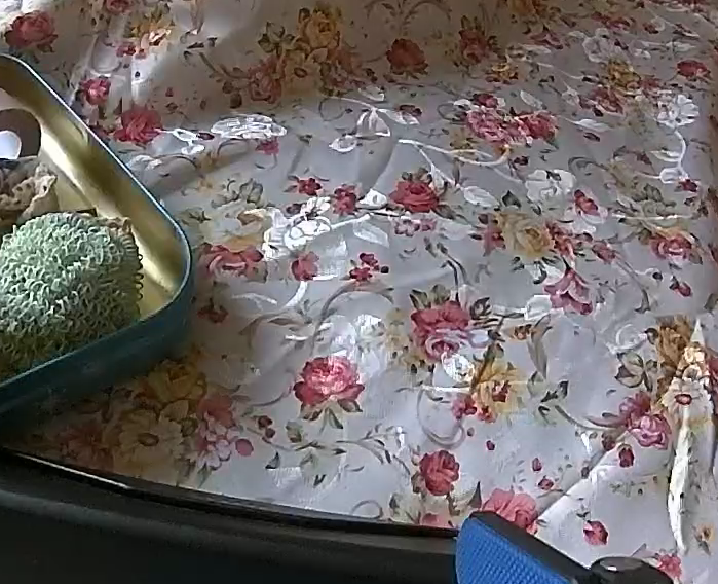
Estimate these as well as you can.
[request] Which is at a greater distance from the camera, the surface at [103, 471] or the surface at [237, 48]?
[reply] The surface at [237, 48].
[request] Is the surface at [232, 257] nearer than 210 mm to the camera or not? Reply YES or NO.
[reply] NO.
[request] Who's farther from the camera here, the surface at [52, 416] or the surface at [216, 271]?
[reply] The surface at [216, 271].
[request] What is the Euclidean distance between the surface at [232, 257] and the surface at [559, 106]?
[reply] About 230 mm.
